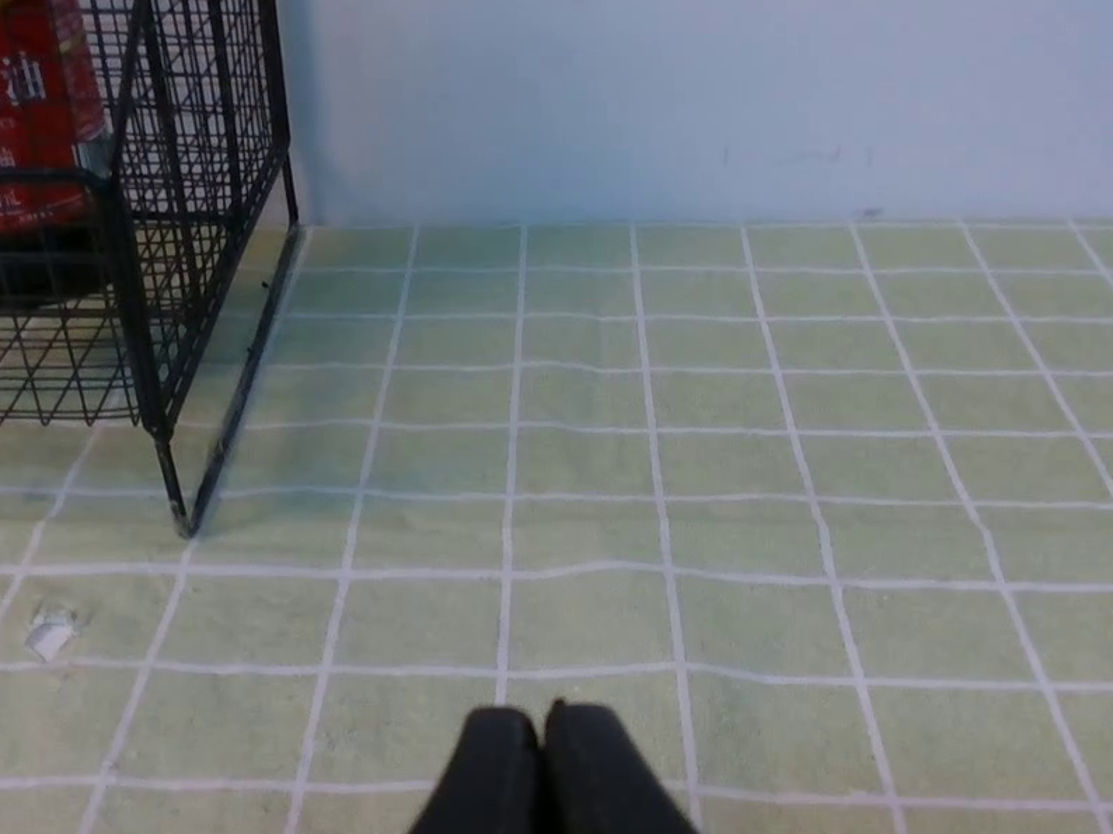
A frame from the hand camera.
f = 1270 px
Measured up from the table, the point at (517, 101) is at 5.5 cm.
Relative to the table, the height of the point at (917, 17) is 8.8 cm.
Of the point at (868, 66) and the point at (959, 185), the point at (959, 185) is lower.
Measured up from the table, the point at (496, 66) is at 7.0 cm.
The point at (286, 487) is 0.0 cm above the table.
